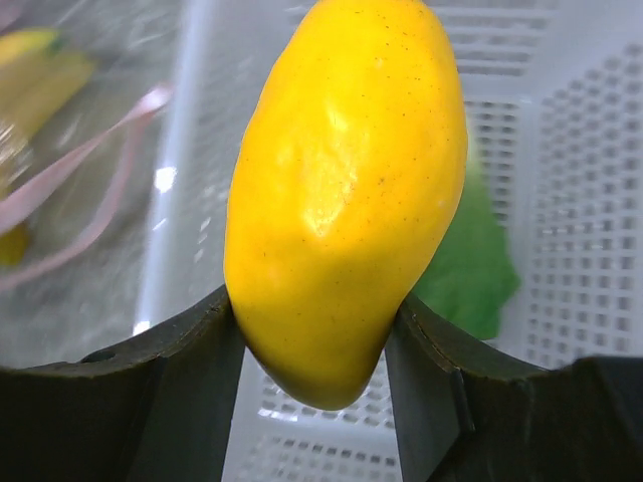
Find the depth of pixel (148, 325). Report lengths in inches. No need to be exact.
8
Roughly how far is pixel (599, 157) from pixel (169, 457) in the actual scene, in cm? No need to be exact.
26
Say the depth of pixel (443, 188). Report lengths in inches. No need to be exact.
4
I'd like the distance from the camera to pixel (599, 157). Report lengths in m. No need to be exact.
0.23
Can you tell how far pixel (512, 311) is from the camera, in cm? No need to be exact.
29
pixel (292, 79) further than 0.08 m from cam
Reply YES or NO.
YES
